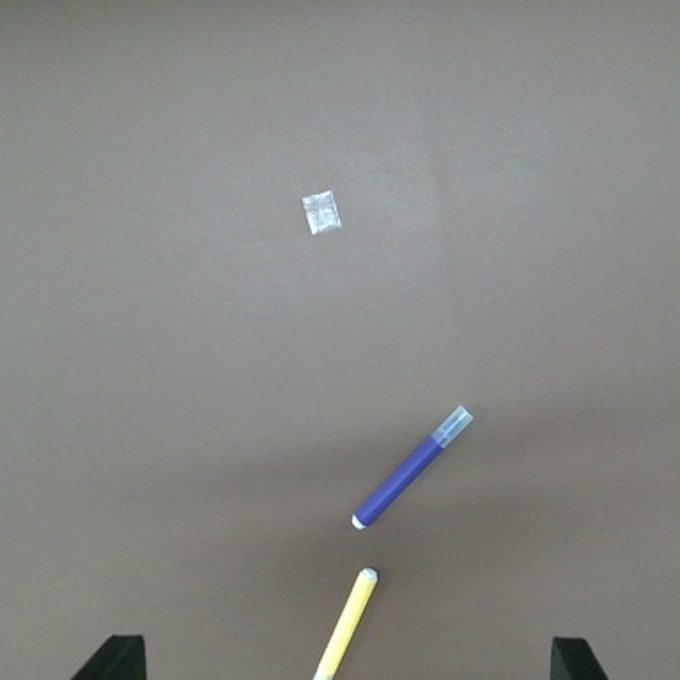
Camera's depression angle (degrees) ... 85
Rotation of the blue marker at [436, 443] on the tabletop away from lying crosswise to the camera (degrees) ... 46
